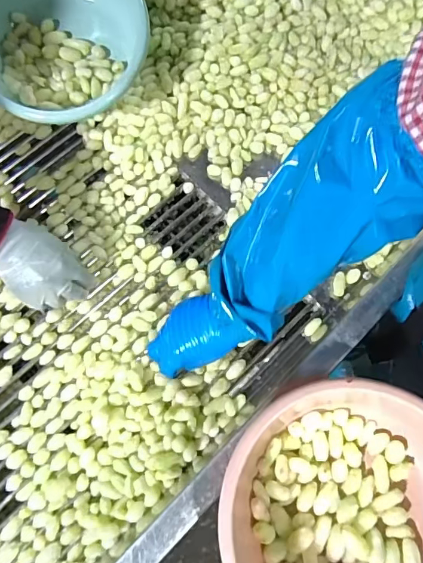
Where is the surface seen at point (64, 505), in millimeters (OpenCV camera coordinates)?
(-172, 258, 544)

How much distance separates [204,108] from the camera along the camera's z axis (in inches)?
25.22

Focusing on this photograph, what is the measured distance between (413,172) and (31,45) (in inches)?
21.82

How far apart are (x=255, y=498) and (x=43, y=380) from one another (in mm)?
298

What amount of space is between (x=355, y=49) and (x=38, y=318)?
2.079ft

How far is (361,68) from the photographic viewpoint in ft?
2.153

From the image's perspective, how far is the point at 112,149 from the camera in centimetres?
63.9

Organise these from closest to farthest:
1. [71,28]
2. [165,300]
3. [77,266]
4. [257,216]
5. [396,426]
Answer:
[257,216] < [396,426] < [77,266] < [165,300] < [71,28]

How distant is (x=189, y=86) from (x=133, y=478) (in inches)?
21.51

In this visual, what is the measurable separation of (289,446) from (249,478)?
5.3 cm

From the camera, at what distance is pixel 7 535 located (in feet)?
1.771

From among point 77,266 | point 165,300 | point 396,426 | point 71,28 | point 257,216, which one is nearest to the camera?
point 257,216

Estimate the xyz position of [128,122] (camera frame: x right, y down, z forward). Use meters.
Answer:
(-0.126, -0.247, 0.642)

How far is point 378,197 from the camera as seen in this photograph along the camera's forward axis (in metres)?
0.319

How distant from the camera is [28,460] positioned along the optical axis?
1.824 feet

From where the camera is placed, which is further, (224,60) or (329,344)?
(224,60)

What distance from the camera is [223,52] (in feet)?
2.085

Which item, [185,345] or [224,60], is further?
[224,60]

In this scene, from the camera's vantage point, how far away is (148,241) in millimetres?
616

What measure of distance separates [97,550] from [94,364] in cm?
20.6

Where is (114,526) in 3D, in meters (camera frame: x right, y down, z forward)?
(-0.111, 0.278, 0.536)

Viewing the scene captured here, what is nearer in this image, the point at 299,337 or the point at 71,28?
the point at 299,337

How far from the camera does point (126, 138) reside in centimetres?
63.7
